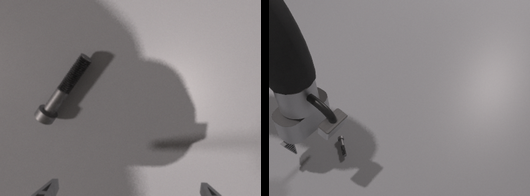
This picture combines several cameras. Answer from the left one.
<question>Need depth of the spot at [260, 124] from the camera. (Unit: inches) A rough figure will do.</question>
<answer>5 in</answer>
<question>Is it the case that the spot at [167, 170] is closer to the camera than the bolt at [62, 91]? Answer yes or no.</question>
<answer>No</answer>
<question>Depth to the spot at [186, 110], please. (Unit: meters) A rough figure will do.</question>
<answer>0.13 m</answer>
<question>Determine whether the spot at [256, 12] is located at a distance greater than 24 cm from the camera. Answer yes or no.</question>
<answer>No</answer>
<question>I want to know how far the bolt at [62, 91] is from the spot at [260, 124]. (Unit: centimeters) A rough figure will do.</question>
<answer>12 cm</answer>
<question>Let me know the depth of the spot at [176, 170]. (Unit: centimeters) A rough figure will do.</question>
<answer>14 cm</answer>
